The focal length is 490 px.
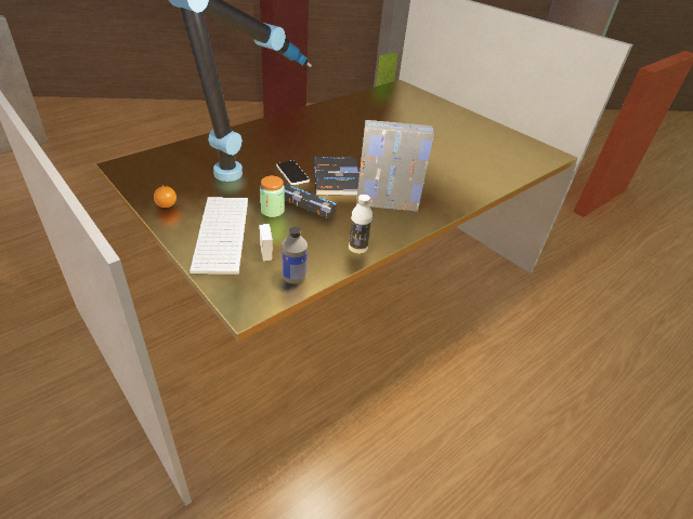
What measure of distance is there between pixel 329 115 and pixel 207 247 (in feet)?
3.366

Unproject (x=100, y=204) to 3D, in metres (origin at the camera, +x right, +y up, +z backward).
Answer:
(-1.316, 0.292, -2.519)

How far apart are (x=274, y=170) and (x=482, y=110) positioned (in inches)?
41.30

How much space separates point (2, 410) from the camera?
1586 millimetres

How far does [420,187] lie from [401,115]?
0.756 m

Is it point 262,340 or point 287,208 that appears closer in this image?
point 287,208

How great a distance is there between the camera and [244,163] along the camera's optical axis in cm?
175.9

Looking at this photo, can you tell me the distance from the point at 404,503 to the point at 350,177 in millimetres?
1060

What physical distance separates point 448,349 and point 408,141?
905 mm

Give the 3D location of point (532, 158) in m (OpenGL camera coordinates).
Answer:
(0.722, 0.395, -1.944)

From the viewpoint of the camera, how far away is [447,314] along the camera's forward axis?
6.930ft

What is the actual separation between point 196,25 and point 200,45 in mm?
56

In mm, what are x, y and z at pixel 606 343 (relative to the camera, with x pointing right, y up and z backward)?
(1064, -344, -2060)

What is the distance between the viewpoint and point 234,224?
4.753 ft

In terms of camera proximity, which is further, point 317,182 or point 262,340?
point 262,340

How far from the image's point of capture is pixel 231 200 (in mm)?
1543

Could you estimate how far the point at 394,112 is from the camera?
86.20 inches

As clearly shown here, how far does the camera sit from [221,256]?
133.1 cm

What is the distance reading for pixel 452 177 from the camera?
1.786 metres

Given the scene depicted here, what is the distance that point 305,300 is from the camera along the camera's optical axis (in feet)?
4.141
